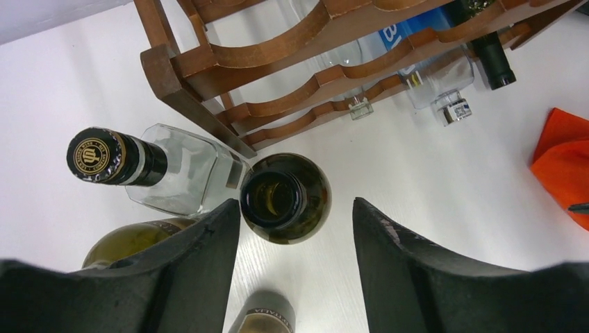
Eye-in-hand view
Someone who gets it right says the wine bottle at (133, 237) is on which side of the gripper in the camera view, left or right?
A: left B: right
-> A
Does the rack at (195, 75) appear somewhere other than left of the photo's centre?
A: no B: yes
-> A
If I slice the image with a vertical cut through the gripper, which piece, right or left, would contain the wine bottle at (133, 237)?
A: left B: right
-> A
